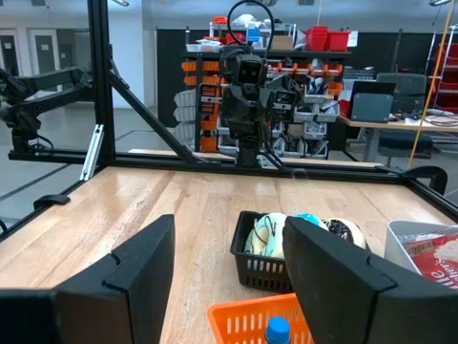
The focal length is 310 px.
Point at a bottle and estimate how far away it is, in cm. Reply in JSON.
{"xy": [278, 325], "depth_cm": 21.8}
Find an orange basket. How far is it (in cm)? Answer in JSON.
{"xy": [238, 318], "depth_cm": 25.1}
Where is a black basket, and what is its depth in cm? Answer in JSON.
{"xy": [263, 275], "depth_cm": 33.4}
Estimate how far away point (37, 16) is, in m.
4.553
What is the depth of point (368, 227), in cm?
49.6
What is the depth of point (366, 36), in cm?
427.3
